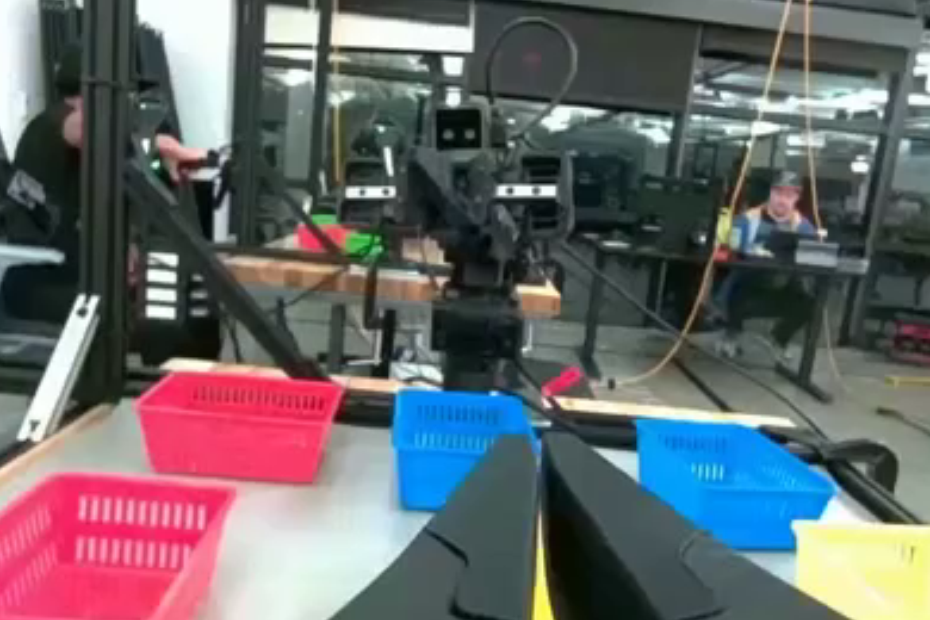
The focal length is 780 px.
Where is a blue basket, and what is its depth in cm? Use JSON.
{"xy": [740, 492], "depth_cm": 54.4}
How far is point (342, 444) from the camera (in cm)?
70.6
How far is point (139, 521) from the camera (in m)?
0.46
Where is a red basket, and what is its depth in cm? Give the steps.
Position in the image: (237, 428)
Edge pixels: (140, 418), (328, 434)
Apparent size = sqrt((328 - 140)**2 + (434 - 418)**2) = 189 px
Real size ~ 14.0 cm
Depth = focal length * real size / apparent size = 780 * 14.0 / 189 = 57.8 cm
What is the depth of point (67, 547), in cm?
45.2
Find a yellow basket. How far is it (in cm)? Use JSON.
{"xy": [900, 575], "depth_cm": 50.3}
